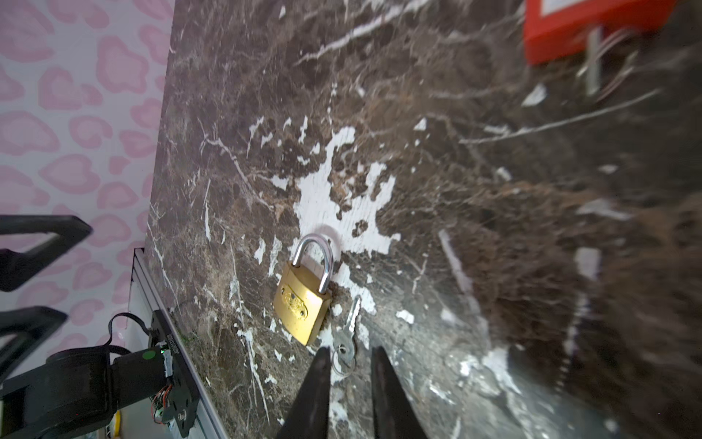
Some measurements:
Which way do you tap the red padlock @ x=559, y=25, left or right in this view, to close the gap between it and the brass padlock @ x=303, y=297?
left
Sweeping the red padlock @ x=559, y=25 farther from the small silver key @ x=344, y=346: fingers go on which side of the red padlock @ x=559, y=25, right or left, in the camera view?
left
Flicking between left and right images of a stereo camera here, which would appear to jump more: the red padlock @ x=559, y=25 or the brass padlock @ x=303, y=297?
the red padlock
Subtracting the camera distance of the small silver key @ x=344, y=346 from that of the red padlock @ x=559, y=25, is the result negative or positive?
negative
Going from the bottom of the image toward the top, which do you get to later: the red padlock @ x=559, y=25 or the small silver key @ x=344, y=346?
the red padlock
